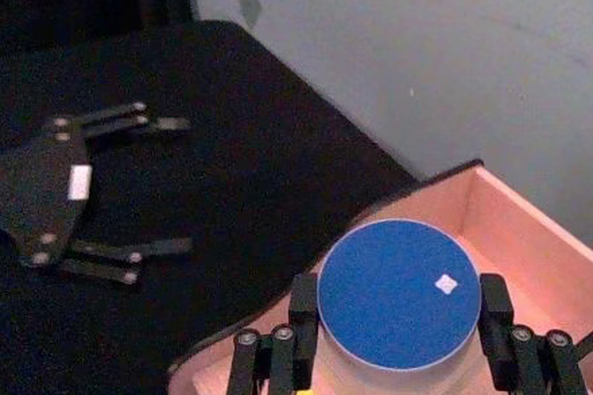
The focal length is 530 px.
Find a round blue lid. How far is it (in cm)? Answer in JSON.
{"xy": [396, 282], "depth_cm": 15.4}
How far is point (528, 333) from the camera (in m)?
0.139
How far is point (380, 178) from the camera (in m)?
0.512
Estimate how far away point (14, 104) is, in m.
0.569
